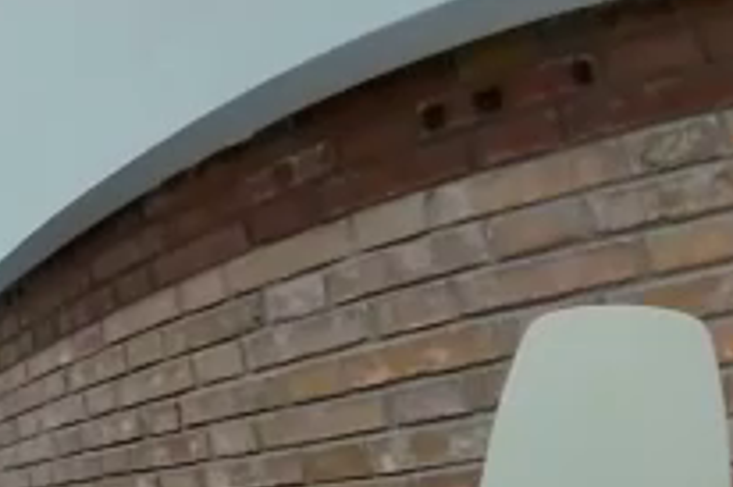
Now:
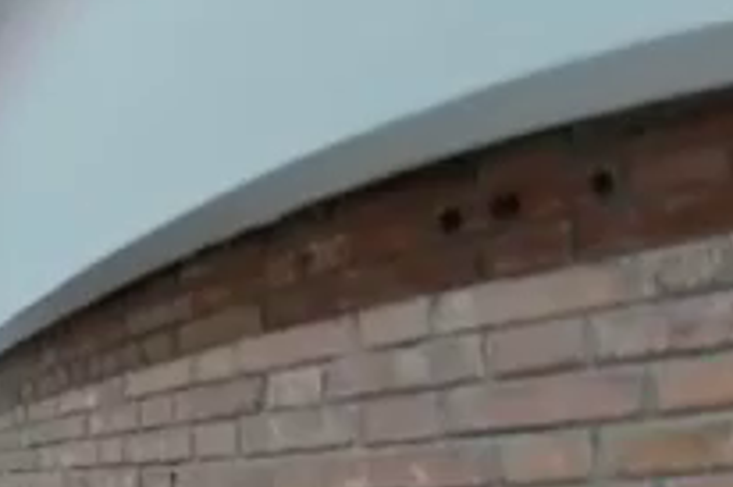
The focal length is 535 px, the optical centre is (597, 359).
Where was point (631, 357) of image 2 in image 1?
[625, 227]
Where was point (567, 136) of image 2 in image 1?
[542, 28]
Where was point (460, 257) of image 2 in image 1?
[450, 152]
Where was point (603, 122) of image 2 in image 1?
[576, 12]
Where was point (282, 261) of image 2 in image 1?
[259, 177]
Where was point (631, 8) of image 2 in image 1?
out of view
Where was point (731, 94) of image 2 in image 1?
out of view
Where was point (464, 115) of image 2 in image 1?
[452, 15]
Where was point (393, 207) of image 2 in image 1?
[372, 109]
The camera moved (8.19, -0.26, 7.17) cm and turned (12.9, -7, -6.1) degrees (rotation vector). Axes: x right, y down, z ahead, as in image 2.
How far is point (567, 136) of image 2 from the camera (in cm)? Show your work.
Match in image 1: (542, 28)
Lens distortion: too large to triangulate
Depth by eye ≈ 59.6 cm
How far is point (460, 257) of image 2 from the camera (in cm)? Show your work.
Match in image 1: (450, 152)
Lens distortion: too large to triangulate
Depth by eye ≈ 61.8 cm
